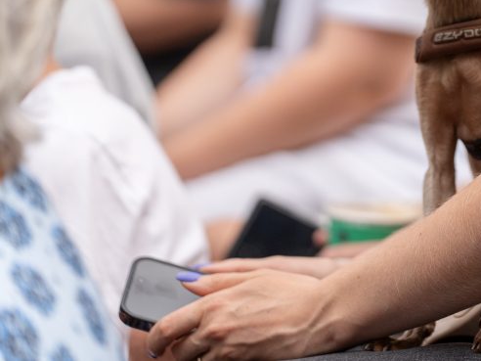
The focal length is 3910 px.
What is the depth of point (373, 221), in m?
3.068
